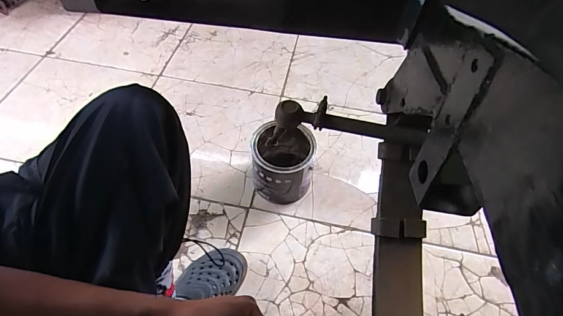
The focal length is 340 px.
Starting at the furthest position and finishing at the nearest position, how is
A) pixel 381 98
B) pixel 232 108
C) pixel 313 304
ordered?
1. pixel 232 108
2. pixel 313 304
3. pixel 381 98

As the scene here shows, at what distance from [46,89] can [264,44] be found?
0.693 meters

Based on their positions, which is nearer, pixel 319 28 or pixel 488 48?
pixel 488 48

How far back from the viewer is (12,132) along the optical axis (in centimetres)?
97.0

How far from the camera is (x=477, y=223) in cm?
84.1

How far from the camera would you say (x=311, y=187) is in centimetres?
88.7

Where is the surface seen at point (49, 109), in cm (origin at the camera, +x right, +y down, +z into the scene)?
(-67.5, -14.0, 99.8)

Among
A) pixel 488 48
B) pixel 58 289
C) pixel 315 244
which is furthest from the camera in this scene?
pixel 315 244

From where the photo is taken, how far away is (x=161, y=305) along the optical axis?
0.346 meters

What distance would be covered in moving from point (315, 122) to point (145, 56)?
86.8 cm

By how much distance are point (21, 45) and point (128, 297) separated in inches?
46.33

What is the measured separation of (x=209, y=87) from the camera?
109.0 centimetres

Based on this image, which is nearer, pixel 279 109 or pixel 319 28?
pixel 319 28

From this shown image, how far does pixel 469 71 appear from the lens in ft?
0.907

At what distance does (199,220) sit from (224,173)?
5.67 inches

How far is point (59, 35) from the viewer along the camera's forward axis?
45.91 inches

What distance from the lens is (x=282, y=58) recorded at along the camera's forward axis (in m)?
1.174

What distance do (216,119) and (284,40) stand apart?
15.81 inches

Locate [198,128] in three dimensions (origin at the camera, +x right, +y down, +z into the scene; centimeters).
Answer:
(-24.0, -8.6, 99.1)

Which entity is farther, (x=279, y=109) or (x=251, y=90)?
(x=251, y=90)

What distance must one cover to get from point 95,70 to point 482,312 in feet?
4.009

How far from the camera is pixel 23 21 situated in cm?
124.3

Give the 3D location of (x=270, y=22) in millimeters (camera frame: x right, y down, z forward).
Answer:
(-15, -176, 446)
